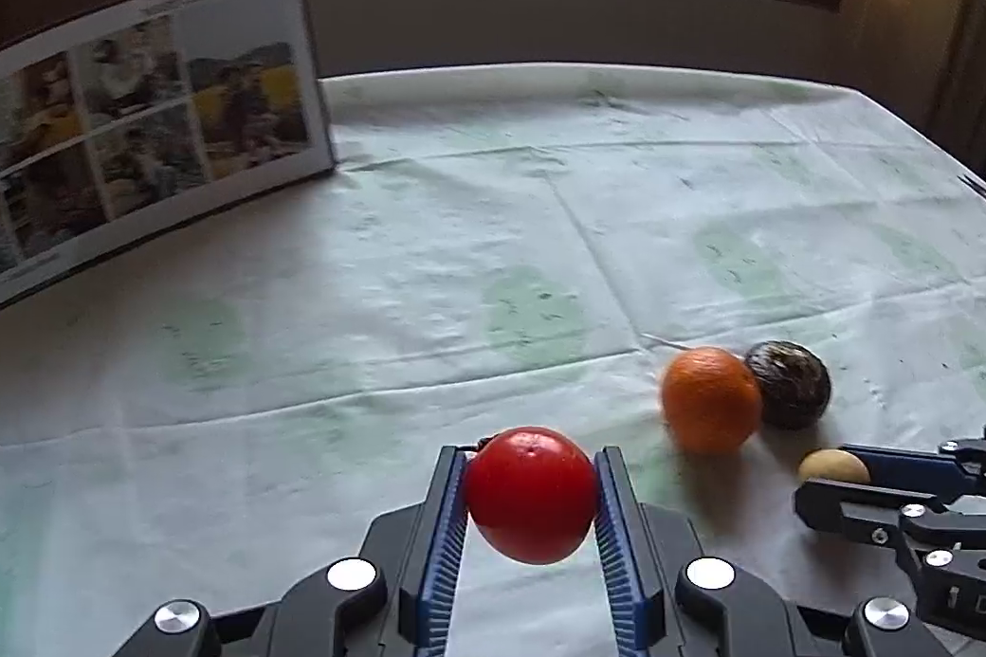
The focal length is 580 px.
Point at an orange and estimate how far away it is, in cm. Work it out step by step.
Pixel: (708, 393)
Endpoints: (711, 347), (711, 453)
Size in pixels = 453 - 347 = 106 px
Real size: about 3.8 cm
Distance from the camera = focal length * real size / size in pixels = 580 * 3.8 / 106 = 20.8 cm
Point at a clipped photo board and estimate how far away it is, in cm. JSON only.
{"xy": [165, 107], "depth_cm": 27.3}
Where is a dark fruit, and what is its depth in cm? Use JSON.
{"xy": [793, 376], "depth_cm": 21.3}
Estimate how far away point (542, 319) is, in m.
0.26
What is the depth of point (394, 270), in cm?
28.1
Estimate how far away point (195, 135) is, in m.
0.29
